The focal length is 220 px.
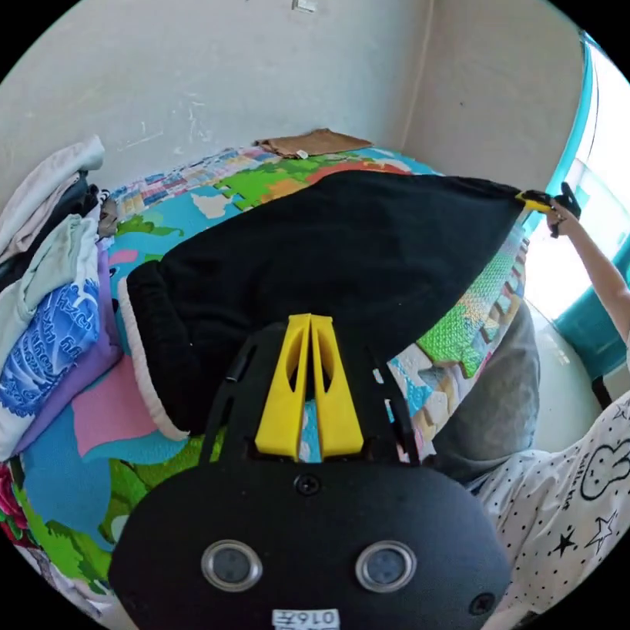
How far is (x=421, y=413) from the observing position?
0.694ft

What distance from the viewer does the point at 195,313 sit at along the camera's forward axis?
214 millimetres

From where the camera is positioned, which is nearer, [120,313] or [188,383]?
[188,383]

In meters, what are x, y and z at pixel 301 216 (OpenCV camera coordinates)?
(-0.022, -0.163, 0.339)

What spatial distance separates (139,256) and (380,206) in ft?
1.604

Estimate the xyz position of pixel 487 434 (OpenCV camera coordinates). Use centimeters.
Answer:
(37.0, 25.7, 33.4)

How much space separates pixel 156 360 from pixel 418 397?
10.89 inches

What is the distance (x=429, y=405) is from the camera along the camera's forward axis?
21.3 centimetres

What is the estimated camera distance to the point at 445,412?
22.2 cm

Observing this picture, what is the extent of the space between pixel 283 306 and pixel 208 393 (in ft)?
0.403

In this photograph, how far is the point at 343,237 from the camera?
12.58 inches

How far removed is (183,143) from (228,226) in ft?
2.250

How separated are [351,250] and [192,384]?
0.261 meters

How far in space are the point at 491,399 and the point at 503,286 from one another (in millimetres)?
237

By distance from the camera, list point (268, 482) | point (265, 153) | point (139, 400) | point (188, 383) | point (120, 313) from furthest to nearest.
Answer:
point (265, 153), point (120, 313), point (139, 400), point (188, 383), point (268, 482)

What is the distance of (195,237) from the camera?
289mm

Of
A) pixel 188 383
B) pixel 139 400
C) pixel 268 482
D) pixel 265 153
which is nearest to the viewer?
pixel 268 482

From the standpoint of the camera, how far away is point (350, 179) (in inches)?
16.35

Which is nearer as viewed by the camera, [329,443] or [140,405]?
[329,443]

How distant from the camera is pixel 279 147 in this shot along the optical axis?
71.5 centimetres

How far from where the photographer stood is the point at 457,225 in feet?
1.253

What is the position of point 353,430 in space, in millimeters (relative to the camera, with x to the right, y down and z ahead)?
(12, 38, 64)

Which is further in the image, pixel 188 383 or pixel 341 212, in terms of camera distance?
pixel 341 212
